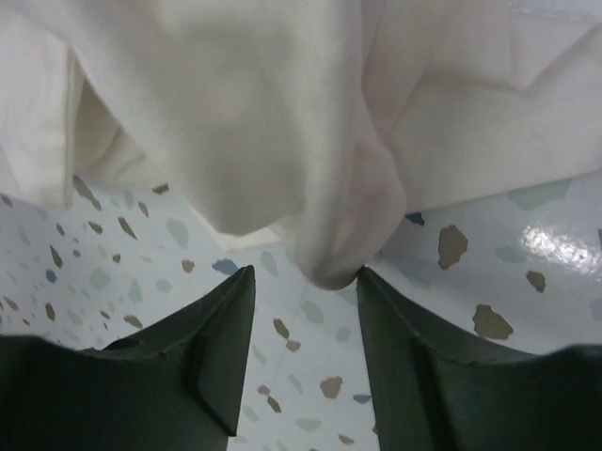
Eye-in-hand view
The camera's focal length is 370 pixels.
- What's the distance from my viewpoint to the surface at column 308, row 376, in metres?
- 0.223 m.
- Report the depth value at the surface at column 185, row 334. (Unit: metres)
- It's 0.081 m away.
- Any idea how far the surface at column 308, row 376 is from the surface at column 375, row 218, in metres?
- Estimated: 0.131 m.
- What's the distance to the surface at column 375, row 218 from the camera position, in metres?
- Maybe 0.133 m.
